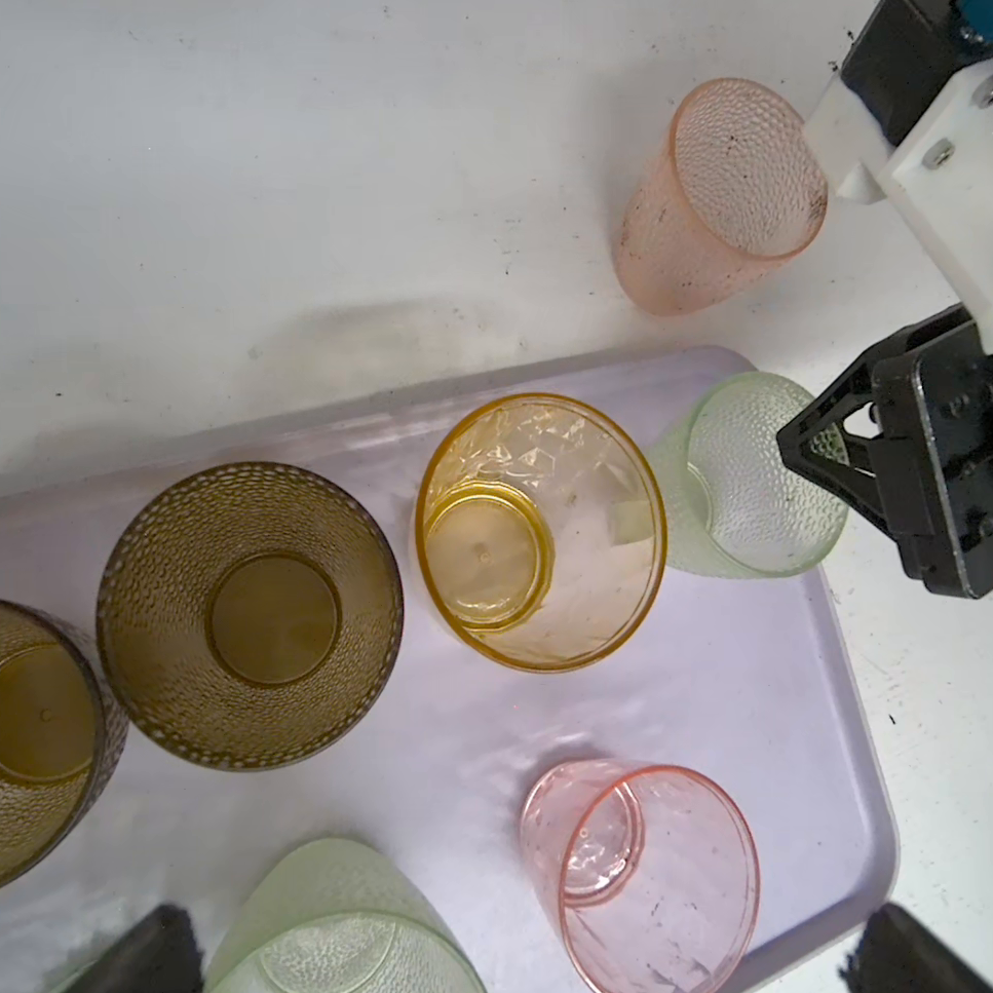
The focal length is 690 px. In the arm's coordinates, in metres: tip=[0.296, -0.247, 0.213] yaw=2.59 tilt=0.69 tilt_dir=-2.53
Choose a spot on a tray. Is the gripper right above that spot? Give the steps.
Tray: pixel (722, 693)
Going straight down, the gripper lands at: (370, 757)
Offset right in the image ≈ 0.165 m
Offset up in the image ≈ 0.022 m
Image right, in the arm's axes = (cos(yaw), sin(yaw)) = (cos(2.59), sin(2.59)) = (-0.852, 0.524)
Image up, in the arm's axes = (-sin(yaw), cos(yaw)) = (-0.524, -0.852)
Move = offset right × image right + offset up × image up = 0.165 × (-0.852, 0.524) + 0.022 × (-0.524, -0.852) = (-0.152, 0.068) m
Goal = tip + move = (0.296, -0.247) + (-0.152, 0.068) = (0.144, -0.179) m
Distance to move = √((-0.152)² + 0.068²) = 0.167 m
Lined up (within 0.02 m)? 0.167 ≥ 0.02, so no
